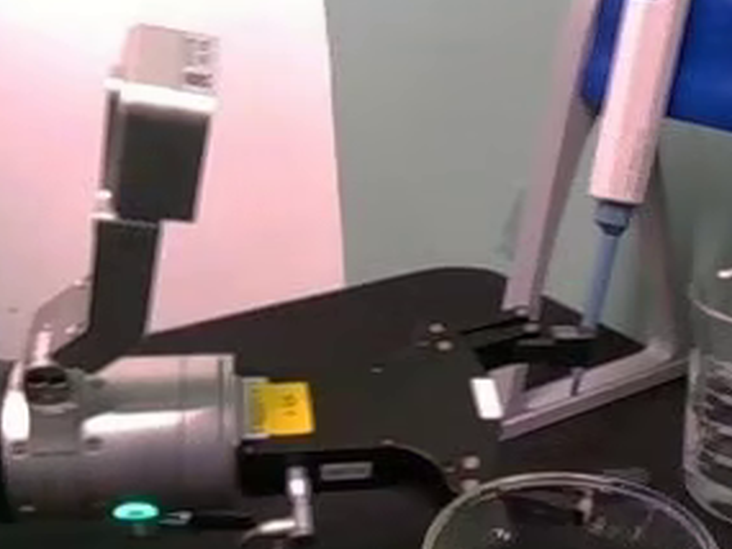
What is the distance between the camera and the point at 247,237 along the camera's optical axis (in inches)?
44.27

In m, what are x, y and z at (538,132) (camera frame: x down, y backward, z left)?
(-0.113, -0.795, -0.137)

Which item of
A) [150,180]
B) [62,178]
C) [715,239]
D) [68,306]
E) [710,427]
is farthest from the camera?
[62,178]

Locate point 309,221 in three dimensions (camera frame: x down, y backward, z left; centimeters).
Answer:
(-5.9, -115.0, 6.0)

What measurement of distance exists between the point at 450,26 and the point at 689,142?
0.295 meters

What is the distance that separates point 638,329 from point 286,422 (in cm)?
41.9

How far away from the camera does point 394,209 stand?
1045 mm

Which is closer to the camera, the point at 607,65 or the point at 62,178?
the point at 607,65

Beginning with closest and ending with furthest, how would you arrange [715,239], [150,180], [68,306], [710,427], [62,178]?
[150,180] < [68,306] < [710,427] < [715,239] < [62,178]

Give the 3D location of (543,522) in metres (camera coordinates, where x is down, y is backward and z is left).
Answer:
(0.043, -0.174, -0.031)

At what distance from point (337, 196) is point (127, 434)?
81.5cm

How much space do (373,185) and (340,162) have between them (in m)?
0.074

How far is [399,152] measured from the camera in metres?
1.007

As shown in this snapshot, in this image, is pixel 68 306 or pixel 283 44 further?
pixel 283 44

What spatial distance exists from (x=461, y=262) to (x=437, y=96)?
155mm

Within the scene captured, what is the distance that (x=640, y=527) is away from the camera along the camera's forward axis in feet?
0.552

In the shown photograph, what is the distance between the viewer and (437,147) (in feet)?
3.074

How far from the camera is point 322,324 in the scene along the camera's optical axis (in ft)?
2.625

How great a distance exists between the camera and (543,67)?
2.522 feet

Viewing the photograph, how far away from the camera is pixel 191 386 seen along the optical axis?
1.196 feet

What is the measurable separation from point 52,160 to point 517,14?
487mm

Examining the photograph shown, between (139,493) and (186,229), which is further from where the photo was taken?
(186,229)

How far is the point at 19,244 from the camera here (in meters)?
1.032
